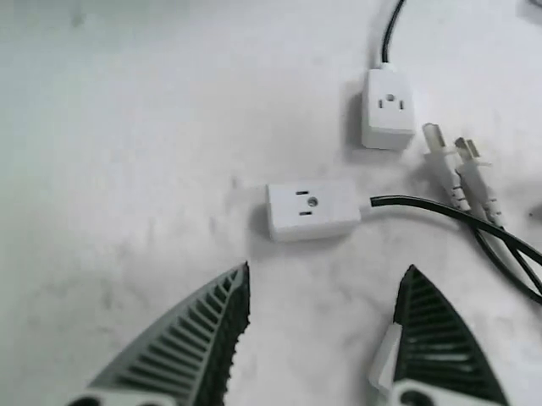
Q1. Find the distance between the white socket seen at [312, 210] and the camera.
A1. 204 millimeters.

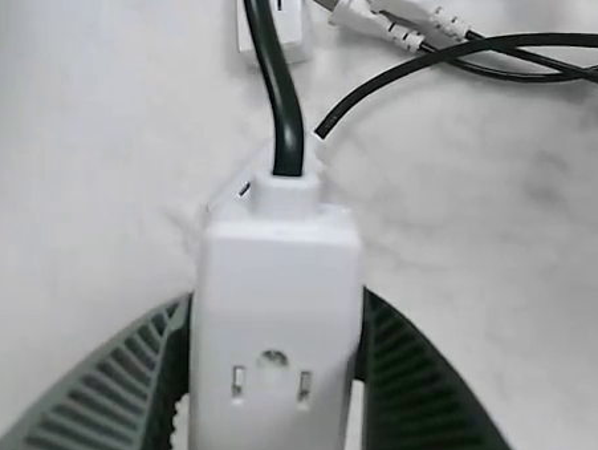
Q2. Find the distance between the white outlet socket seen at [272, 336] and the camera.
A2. 108 millimeters.

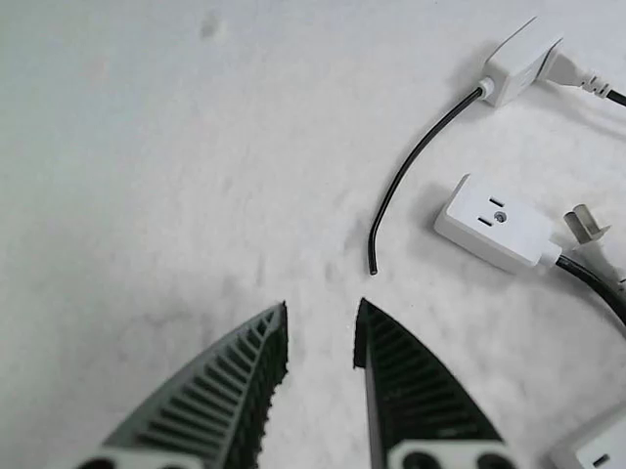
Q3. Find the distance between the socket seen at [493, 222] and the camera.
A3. 209 millimeters.

